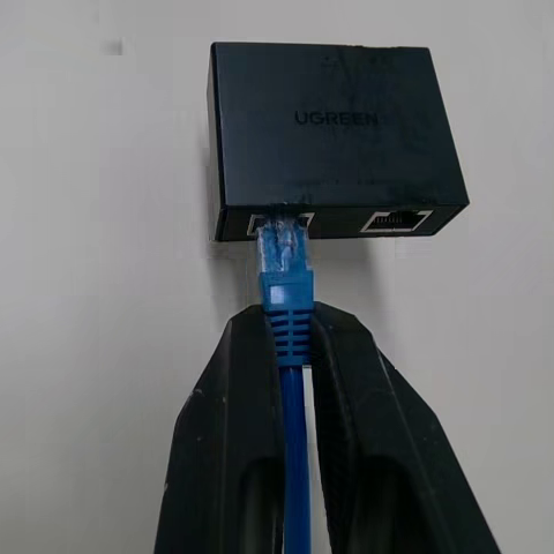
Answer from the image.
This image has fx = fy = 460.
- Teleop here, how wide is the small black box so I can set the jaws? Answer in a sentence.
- The width across the small black box works out to 0.058 metres.
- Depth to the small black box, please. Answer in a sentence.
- Judging by eye, the small black box is 0.104 metres from the camera.
